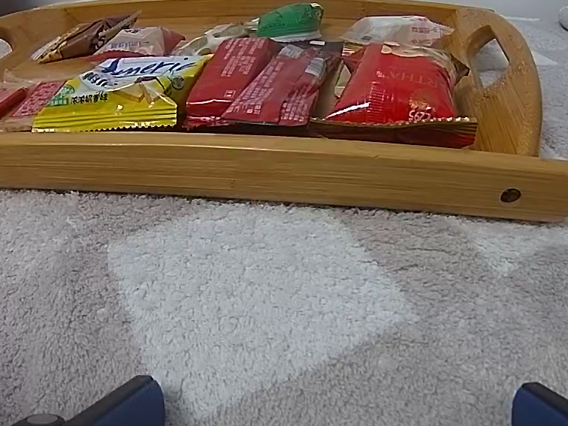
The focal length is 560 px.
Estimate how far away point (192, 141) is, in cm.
20.5
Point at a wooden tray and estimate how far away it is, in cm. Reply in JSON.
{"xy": [498, 178], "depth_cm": 20.0}
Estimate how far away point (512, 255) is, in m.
0.20
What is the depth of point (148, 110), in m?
0.23
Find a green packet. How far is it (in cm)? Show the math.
Location: (294, 22)
Opposite edges: (254, 24), (320, 21)
Apparent size = sqrt((320 - 254)^2 + (24 - 21)^2) = 66 px
Physical size ≈ 4.2 cm
Depth = focal length * physical size / apparent size = 560 * 4.2 / 66 = 35.6 cm
